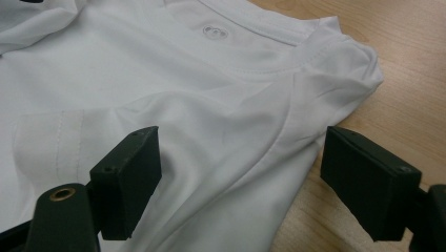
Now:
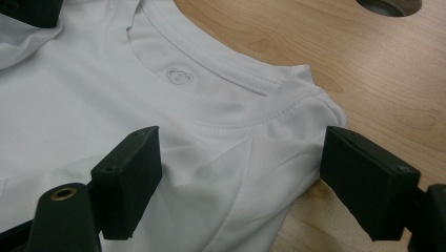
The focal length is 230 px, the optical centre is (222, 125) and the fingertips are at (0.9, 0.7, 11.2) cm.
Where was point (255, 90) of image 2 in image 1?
[286, 42]
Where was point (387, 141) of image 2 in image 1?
[412, 80]
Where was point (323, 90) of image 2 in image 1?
[350, 37]
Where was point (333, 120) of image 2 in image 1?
[365, 58]
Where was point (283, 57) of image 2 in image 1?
[310, 13]
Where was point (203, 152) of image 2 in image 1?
[245, 89]
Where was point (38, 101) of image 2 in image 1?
[89, 57]
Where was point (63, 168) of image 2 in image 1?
[122, 107]
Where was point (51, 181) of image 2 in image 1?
[116, 114]
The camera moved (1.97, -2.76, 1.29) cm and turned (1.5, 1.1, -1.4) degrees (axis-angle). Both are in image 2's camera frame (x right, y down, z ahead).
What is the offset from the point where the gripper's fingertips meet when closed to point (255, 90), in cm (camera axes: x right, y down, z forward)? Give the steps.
Same point in image 1: (286, 42)
Lens distortion: small
Corrected for the turn = (286, 42) rotated by (-1.5, -1.1, 1.4) degrees = (283, 51)
Shift in y = 51 - 90 = -39 px
Pixels from centre = 51 - 125 = -74 px
Depth = (focal length · move down - pixels from centre · move ahead) / shift = (230 · (-2.76) - (-74) · 1.29) / (-39) = (-634.8 - (-95.46)) / (-39) = -539.34 / (-39) = 13.8 cm
Right of the camera = (x - centre x) · depth / focal length = (255 - 222) · 13.8 / 230 = 2.0 cm
Down from the camera = (y - centre y) · depth / focal length = (90 - 125) · 13.8 / 230 = -2.1 cm
From the fingertips = (right, down, depth) - fingertips = (2.0, -2.1, 13.8) - (0.9, 0.7, 11.2) = (1.1, -2.8, 2.6) cm
Would closing now pinch that exact spot? no
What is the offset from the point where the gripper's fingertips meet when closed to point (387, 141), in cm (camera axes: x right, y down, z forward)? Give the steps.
Same point in image 1: (412, 80)
Lens distortion: small
Corrected for the turn = (412, 80) rotated by (-1.5, -1.1, 1.4) degrees = (405, 91)
Shift in y = 91 - 141 = -50 px
Pixels from centre = 91 - 125 = -34 px
Depth = (focal length · move down - pixels from centre · move ahead) / shift = (230 · (-2.76) - (-34) · 1.29) / (-50) = (-634.8 - (-43.86)) / (-50) = -590.94 / (-50) = 11.8 cm
Right of the camera = (x - centre x) · depth / focal length = (387 - 222) · 11.8 / 230 = 8.5 cm
Down from the camera = (y - centre y) · depth / focal length = (141 - 125) · 11.8 / 230 = 0.8 cm
From the fingertips = (right, down, depth) - fingertips = (8.5, 0.8, 11.8) - (0.9, 0.7, 11.2) = (7.6, 0.1, 0.6) cm
Would closing now pinch that exact spot? no
